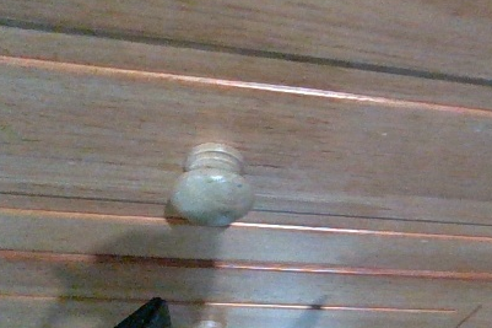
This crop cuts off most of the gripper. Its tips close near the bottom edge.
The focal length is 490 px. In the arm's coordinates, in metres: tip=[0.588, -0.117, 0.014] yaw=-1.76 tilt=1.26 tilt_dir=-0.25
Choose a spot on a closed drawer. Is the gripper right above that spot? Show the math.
Closed drawer: pixel (418, 154)
Where the gripper would land: below the image
Gap right in the image ≈ 0.022 m
Gap up in the image ≈ 0.061 m
Image right, in the arm's axes = (cos(yaw), sin(yaw)) = (cos(-1.76), sin(-1.76)) = (-0.188, -0.982)
Image up, in the arm's axes = (-sin(yaw), cos(yaw)) = (0.982, -0.188)
Move = gap right × image right + gap up × image up = 0.022 × (-0.188, -0.982) + 0.061 × (0.982, -0.188) = (0.056, -0.033) m
New position = tip + move = (0.588, -0.117) + (0.056, -0.033) = (0.644, -0.150) m
Distance to move = √(0.056² + (-0.033)²) = 0.065 m
Lined up (within 0.02 m)? 0.065 ≥ 0.02, so no
